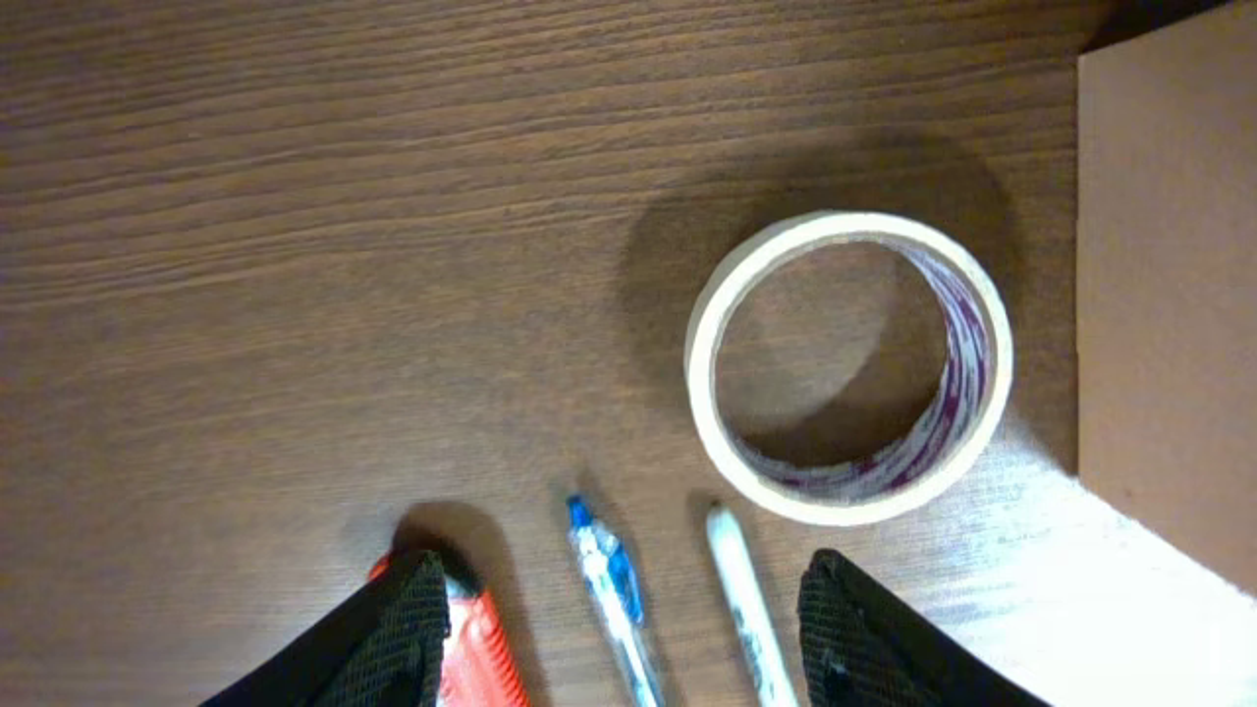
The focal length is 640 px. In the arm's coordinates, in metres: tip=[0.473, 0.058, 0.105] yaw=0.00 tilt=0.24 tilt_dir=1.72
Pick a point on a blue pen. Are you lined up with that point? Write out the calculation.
Blue pen: at (609, 572)
Spot straight below the gripper: (639, 385)
Gap right in the image: about -0.009 m
Gap up in the image: about -0.064 m
Image right, in the arm's axes = (cos(yaw), sin(yaw)) = (cos(0.00), sin(0.00)) = (1.000, 0.000)
Image up, in the arm's axes = (-sin(yaw), cos(yaw)) = (0.000, 1.000)
Move = gap right * image right + gap up * image up = -0.009 * (1.000, 0.000) + (-0.064) * (0.000, 1.000) = (-0.009, -0.064) m
Target = tip + move = (0.473, 0.058) + (-0.009, -0.064) = (0.464, -0.006) m
Length of the move = sqrt((-0.009)^2 + (-0.064)^2) = 0.065 m
Lined up (within 0.02 m)? 0.065 >= 0.02, so no
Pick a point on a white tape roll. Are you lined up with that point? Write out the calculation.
White tape roll: at (857, 491)
Spot straight below the gripper: (639, 385)
Gap right in the image: about 0.067 m
Gap up in the image: about -0.029 m
Image right, in the arm's axes = (cos(yaw), sin(yaw)) = (cos(0.00), sin(0.00)) = (1.000, 0.000)
Image up, in the arm's axes = (-sin(yaw), cos(yaw)) = (0.000, 1.000)
Move = gap right * image right + gap up * image up = 0.067 * (1.000, 0.000) + (-0.029) * (0.000, 1.000) = (0.067, -0.029) m
Target = tip + move = (0.473, 0.058) + (0.067, -0.029) = (0.540, 0.029) m
Length of the move = sqrt(0.067^2 + (-0.029)^2) = 0.073 m
Lined up (within 0.02 m)? 0.073 >= 0.02, so no
